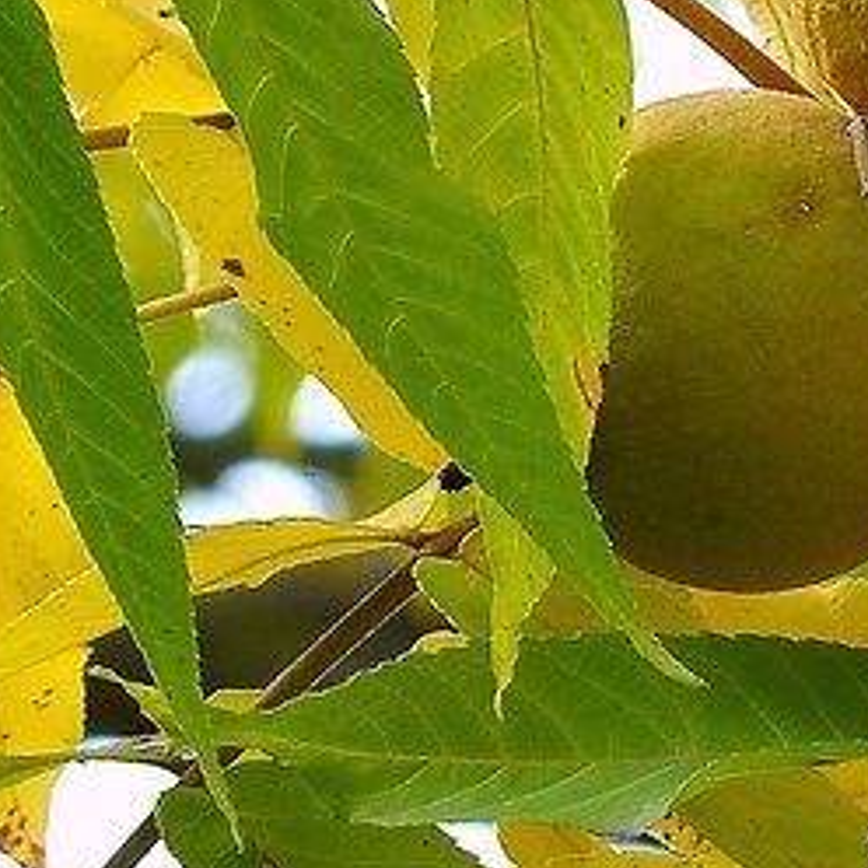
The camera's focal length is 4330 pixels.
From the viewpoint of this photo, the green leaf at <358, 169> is 40 centimeters away.
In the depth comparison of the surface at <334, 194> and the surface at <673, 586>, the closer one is the surface at <334, 194>.
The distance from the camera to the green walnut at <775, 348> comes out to 45 centimeters.
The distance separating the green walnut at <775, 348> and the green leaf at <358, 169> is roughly 7 centimeters.
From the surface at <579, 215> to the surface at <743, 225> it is 4 centimeters.
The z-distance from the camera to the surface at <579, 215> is 42 centimeters.
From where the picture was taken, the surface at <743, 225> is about 46 centimeters away.
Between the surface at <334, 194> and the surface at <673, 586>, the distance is 10 centimeters.
